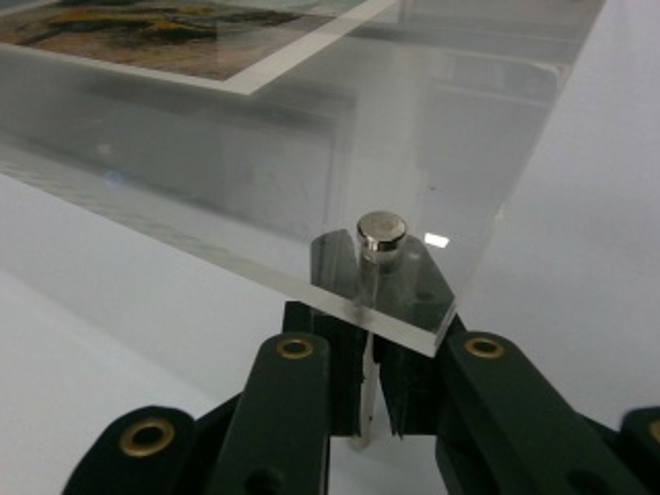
Prompt: From where this photo was taken, how far away is point <559, 316>, in meters? A rough figure will do. Leave out the unit.
Response: 0.13

Prompt: Which one is less deep in the scene, point <615, 380> or point <493, 374>?
Response: point <493, 374>

Prompt: Looking at this photo, what's the depth of point <475, 300>, in meters? A rough figure will do. Leave out the unit.
Response: 0.13

Prompt: Measure how far point <493, 374> and point <50, 267> are from each other. Use meters. A rough figure will do. Leave out the unit.
Response: 0.17

Prompt: distance from camera to point <658, 229>, in meters? A rough figure will do. Leave out the unit.
Response: 0.14

Prompt: which is deeper point <50, 267> or point <289, 345>
Response: point <50, 267>

